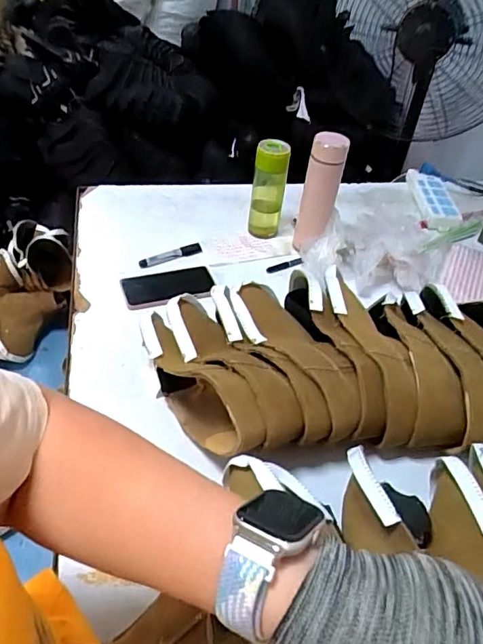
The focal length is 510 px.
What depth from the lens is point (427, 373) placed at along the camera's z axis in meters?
0.691

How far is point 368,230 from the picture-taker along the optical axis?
3.389 feet

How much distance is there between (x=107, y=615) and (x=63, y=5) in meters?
2.542

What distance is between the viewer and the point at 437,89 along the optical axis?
1581 mm

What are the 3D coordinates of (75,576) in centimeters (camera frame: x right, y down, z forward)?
(-18.4, 28.3, 56.1)

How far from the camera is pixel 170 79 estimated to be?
6.969 feet

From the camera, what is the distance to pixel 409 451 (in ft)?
2.315

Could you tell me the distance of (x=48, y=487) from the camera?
0.286 metres

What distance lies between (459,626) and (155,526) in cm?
15.3

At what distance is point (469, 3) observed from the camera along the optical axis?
138.5cm

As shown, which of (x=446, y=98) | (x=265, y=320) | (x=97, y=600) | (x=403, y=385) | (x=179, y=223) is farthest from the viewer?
(x=446, y=98)

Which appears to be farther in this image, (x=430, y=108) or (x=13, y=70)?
(x=13, y=70)

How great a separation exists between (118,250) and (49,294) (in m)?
0.938

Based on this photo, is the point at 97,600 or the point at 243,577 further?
the point at 97,600

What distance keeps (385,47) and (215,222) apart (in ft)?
3.157

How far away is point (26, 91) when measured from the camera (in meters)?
2.028

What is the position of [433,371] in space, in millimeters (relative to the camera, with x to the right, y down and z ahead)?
(261, 67, 690)

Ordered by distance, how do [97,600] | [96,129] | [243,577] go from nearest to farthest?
[243,577]
[97,600]
[96,129]

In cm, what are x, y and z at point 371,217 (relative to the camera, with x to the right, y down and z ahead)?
(27.6, -22.3, 107.6)

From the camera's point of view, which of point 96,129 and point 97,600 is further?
point 96,129

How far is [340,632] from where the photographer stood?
0.741 feet

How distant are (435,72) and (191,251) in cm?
108.1

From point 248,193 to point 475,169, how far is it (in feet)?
2.729
